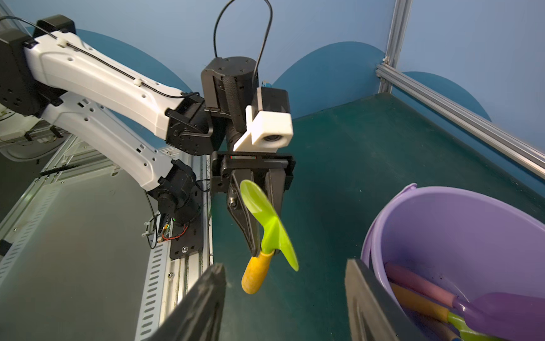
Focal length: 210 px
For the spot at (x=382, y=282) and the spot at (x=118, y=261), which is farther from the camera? the spot at (x=118, y=261)
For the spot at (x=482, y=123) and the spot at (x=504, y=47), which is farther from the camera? the spot at (x=482, y=123)
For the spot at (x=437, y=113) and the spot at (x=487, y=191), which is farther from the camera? the spot at (x=437, y=113)
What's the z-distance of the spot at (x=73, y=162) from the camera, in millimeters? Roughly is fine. 792 mm
